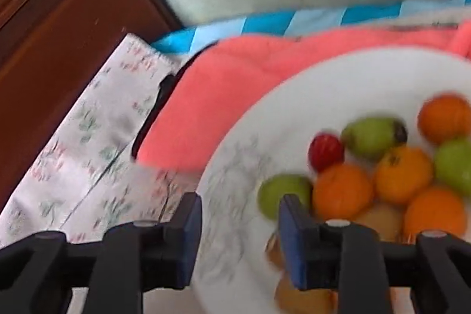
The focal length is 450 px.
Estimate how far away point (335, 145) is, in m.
0.23
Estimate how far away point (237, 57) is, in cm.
35.2
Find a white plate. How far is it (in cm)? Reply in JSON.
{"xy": [233, 281], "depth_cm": 22.9}
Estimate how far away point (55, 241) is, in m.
0.08
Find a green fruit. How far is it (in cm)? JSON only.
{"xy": [465, 165], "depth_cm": 18.8}
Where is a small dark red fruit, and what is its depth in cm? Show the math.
Location: (326, 151)
Opposite edges: (308, 158), (341, 142)
Size in the image = sqrt((341 - 308)**2 + (158 - 142)**2) = 37 px
True size ~ 2.0 cm
Depth = focal length * true size / size in the image = 450 * 2.0 / 37 = 24.3 cm
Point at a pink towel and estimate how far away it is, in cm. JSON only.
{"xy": [233, 73], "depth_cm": 33.6}
